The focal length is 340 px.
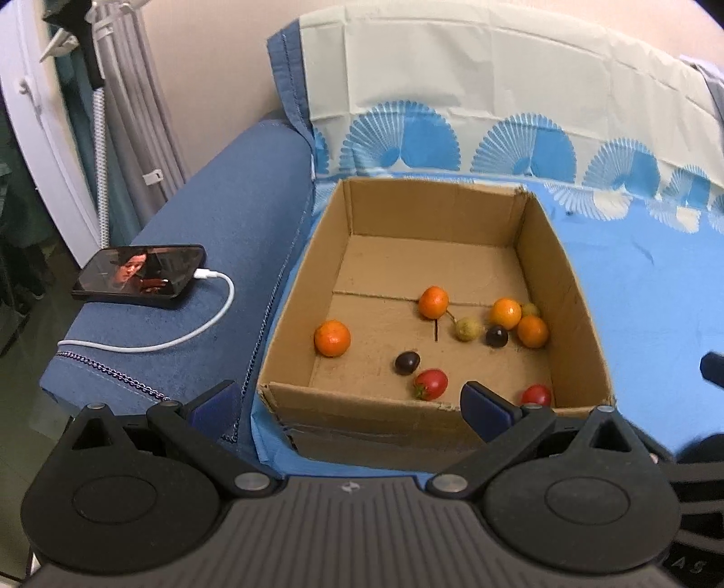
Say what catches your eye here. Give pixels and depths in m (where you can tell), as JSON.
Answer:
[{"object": "white charging cable", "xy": [150, 346]}, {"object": "phone", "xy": [140, 276], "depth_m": 0.282}, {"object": "yellow-green fruit", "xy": [467, 328], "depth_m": 0.370}, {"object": "brown cardboard box", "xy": [584, 317], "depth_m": 0.264}]

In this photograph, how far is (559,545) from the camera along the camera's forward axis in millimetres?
37

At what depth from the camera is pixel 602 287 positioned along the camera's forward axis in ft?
1.448

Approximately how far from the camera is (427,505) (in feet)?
0.175

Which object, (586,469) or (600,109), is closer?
(586,469)

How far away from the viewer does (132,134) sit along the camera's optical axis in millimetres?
593

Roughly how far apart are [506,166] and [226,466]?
780mm

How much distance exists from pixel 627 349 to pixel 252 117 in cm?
102.0

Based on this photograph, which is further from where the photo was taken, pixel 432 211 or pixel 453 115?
pixel 453 115

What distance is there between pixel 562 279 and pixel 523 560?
355mm

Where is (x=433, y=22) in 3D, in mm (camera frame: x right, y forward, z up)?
(164, 498, 574)

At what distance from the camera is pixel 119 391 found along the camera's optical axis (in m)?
0.214

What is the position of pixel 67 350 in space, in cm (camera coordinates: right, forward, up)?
(-26.7, 22.7, -4.4)

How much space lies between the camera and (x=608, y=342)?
1.217ft

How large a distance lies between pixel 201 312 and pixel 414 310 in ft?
0.829

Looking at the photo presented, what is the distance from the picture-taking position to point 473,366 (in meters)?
0.352

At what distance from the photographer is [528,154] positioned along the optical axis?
0.634m
